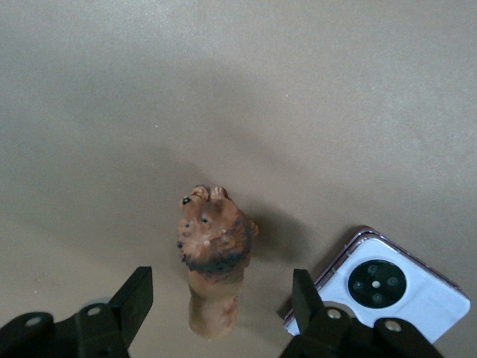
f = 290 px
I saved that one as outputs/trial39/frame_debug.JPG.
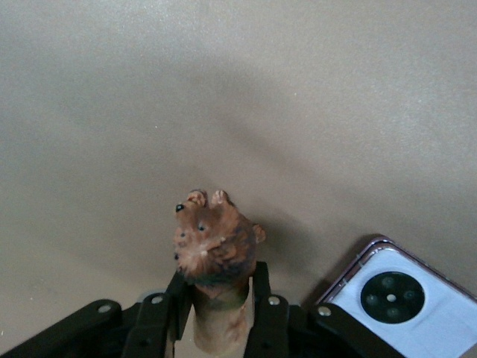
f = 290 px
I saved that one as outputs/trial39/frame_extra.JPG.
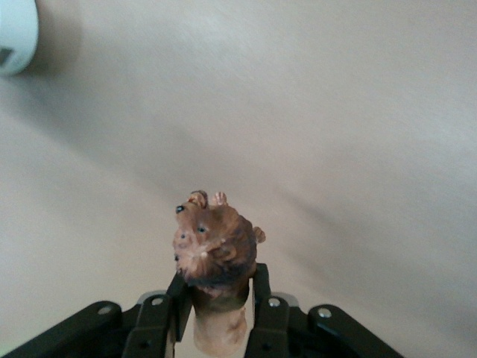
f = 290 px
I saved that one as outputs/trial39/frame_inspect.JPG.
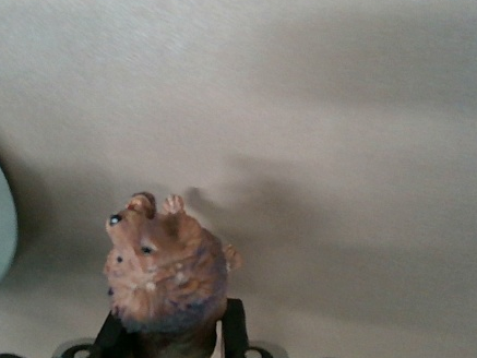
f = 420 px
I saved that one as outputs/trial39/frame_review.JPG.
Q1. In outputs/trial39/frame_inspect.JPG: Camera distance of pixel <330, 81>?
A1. 22.6 centimeters

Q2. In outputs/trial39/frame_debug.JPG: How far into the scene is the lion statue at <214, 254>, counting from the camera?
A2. 11.3 centimeters

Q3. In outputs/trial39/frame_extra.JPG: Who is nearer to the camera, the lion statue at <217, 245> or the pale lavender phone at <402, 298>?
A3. the lion statue

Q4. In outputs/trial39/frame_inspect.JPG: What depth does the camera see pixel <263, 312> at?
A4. 11.1 centimeters

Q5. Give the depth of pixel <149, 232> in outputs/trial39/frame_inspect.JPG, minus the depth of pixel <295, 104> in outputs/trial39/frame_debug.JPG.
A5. 15.1 centimeters

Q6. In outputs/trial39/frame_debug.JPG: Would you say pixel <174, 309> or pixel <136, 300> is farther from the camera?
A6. pixel <174, 309>

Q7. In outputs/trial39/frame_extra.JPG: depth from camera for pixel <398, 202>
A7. 15.4 centimeters

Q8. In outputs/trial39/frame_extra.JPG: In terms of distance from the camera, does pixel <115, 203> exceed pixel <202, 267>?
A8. yes

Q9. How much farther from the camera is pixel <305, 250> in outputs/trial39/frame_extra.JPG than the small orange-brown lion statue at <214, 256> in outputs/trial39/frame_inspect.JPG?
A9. 6.8 centimeters

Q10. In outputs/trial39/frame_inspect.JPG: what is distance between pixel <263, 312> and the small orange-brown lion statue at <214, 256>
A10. 3.1 centimeters

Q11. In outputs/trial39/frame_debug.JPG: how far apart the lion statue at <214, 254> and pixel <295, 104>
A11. 9.7 centimeters

